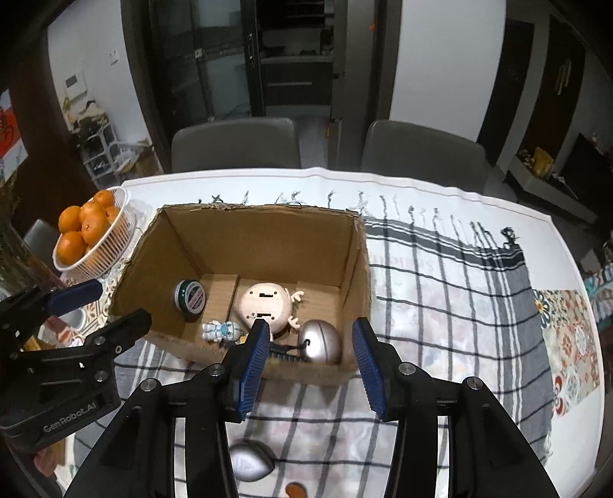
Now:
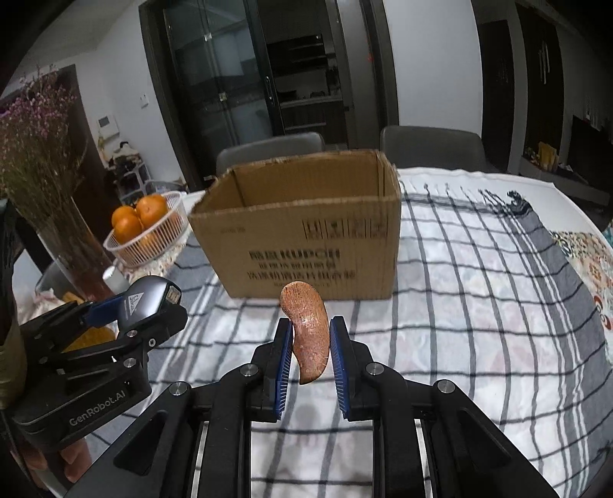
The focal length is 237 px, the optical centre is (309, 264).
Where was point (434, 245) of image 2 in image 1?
[404, 312]
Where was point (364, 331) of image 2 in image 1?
[308, 418]
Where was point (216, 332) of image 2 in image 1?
hidden
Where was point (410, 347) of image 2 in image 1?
[350, 438]
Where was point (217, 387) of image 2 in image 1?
on the gripper
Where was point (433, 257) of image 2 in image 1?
[398, 331]
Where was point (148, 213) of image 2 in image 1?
[88, 232]
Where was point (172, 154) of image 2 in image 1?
[139, 114]
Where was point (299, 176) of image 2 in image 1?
[246, 226]
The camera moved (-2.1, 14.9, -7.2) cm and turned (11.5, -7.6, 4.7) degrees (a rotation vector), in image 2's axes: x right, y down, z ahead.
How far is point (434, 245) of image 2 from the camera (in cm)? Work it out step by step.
Same point in image 1: (404, 312)
Lens distortion: too large to triangulate
Depth by eye ≈ 35.6 cm
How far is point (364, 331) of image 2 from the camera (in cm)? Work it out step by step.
Same point in image 1: (308, 418)
Lens distortion: too large to triangulate
Depth by eye ≈ 27.0 cm
